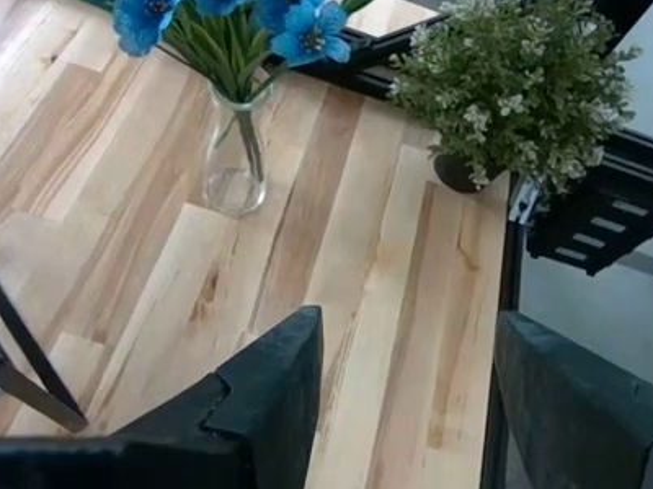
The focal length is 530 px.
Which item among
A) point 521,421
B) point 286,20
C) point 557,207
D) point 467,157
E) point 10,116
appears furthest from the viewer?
point 557,207

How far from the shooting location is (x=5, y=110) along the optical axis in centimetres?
51.4

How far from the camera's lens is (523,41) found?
1.254 ft

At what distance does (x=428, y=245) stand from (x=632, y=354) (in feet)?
4.428

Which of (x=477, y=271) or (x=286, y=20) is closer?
(x=286, y=20)

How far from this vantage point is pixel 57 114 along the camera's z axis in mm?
521

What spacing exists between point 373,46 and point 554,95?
0.226 m

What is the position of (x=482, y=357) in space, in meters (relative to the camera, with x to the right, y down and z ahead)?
(0.146, 0.106, 0.483)

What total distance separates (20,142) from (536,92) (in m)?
0.452

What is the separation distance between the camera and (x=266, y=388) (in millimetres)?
71

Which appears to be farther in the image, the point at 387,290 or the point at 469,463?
the point at 387,290

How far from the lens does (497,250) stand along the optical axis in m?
0.541

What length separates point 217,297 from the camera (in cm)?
46.6

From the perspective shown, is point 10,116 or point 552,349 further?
point 10,116

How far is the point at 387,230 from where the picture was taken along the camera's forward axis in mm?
528

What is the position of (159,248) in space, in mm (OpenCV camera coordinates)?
(-146, 4, 477)

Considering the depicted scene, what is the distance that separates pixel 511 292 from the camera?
1.708ft

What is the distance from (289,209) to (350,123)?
0.133m

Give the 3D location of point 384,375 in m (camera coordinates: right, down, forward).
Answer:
(0.051, 0.114, 0.459)

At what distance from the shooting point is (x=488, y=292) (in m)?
0.516

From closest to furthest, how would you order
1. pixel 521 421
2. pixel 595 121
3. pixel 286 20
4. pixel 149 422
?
pixel 149 422 < pixel 521 421 < pixel 286 20 < pixel 595 121

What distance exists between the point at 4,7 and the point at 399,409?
1.858 ft

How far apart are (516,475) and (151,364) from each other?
319 mm
